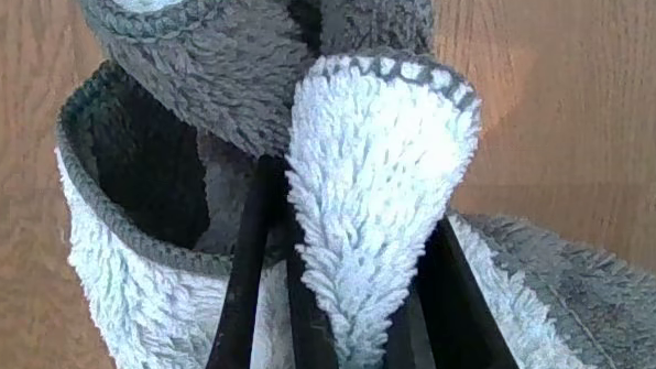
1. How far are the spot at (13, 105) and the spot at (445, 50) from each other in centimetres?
about 28.3cm
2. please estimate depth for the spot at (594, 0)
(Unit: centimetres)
about 45.4cm
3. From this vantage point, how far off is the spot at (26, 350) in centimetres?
about 55.3cm
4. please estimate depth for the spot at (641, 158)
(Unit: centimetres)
about 50.1cm
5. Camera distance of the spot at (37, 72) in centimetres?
about 45.2cm
